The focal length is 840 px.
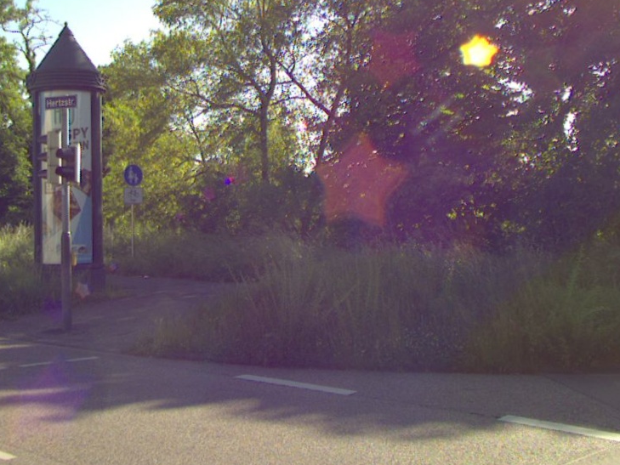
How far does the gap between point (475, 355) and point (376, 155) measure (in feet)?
53.6

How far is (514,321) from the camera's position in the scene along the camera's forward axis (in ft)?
34.7

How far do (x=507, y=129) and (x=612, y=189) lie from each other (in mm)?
3488

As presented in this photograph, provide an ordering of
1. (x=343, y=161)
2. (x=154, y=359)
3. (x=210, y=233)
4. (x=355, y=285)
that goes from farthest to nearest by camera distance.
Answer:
(x=343, y=161) > (x=210, y=233) > (x=355, y=285) > (x=154, y=359)

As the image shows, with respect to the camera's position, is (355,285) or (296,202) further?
(296,202)

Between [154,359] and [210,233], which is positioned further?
[210,233]

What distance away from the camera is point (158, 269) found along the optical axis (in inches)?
821

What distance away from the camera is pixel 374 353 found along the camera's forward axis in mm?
10291

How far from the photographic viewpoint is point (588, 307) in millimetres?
10910

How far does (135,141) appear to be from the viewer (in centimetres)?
2784

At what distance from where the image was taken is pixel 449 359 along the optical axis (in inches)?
401

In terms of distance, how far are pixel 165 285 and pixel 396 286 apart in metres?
7.40

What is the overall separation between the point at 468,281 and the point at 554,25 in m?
13.3

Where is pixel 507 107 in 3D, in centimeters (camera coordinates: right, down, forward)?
(563, -354, 2639)

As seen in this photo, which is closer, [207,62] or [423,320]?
[423,320]

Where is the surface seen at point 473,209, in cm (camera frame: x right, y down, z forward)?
(414, -59, 2334)

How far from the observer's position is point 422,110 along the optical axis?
24478 millimetres

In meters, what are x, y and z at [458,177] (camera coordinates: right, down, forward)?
(3.46, -1.28, 21.33)

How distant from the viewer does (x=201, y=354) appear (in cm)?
1055

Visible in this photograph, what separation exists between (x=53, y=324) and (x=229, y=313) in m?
3.47

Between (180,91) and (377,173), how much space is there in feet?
20.0

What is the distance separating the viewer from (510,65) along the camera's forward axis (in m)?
23.5

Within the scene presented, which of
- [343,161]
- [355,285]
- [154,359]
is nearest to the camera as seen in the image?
[154,359]
